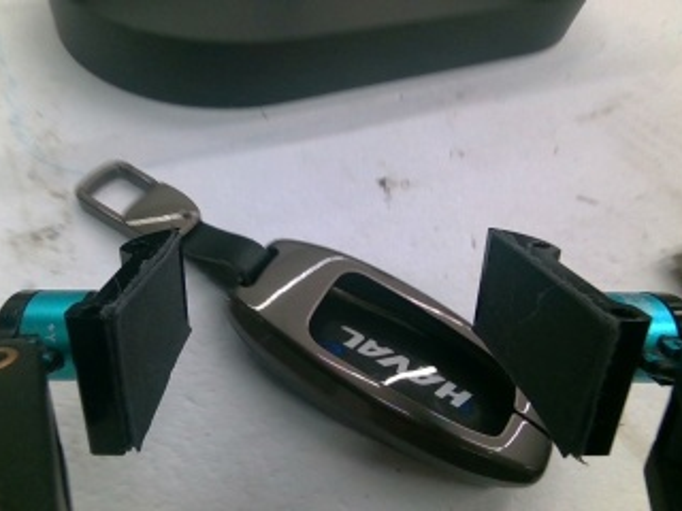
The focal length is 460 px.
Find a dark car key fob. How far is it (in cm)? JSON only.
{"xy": [386, 360], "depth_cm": 11.9}
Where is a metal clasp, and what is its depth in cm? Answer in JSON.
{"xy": [160, 209], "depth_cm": 14.7}
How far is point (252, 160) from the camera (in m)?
0.174
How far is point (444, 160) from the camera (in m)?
0.187
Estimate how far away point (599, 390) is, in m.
0.068
